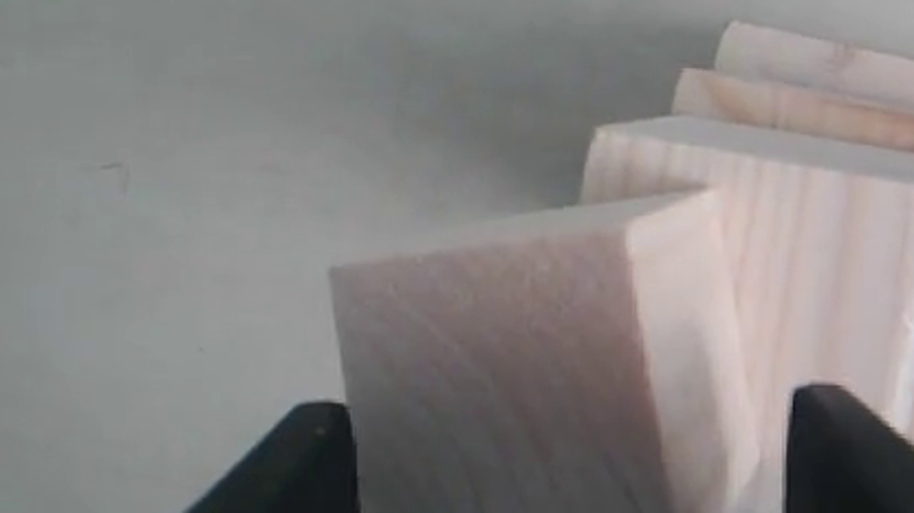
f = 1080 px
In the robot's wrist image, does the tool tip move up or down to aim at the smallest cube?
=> Up.
